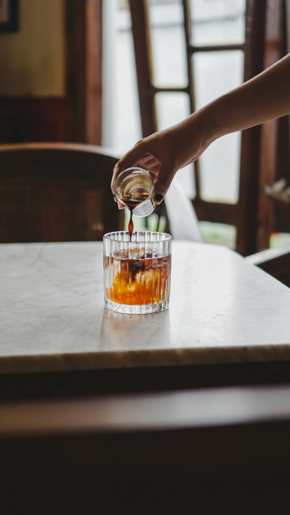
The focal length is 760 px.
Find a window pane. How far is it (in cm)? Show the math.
Pixel: (226, 146)
Edges: (217, 52), (221, 200)
Span in the image = √((221 − 217)² + (200 − 52)²) = 148 px
Actual span ≈ 40.8 cm
Distance = focal length × actual span / span in the image = 760 × 40.8 / 148 = 209.5 cm
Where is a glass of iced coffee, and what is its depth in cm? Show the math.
Pixel: (137, 272)
Edges: (136, 313), (138, 230)
Span in the image = √((138 − 136)² + (313 − 230)²) = 83 px
Actual span ≈ 10.0 cm
Distance = focal length × actual span / span in the image = 760 × 10.0 / 83 = 91.6 cm
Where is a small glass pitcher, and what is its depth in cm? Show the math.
Pixel: (135, 190)
Edges: (124, 170), (148, 215)
Span in the image = √((148 − 124)² + (215 − 170)²) = 51 px
Actual span ≈ 6.3 cm
Distance = focal length × actual span / span in the image = 760 × 6.3 / 51 = 93.9 cm
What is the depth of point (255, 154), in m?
1.823
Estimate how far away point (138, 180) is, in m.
0.940
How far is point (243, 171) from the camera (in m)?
1.846
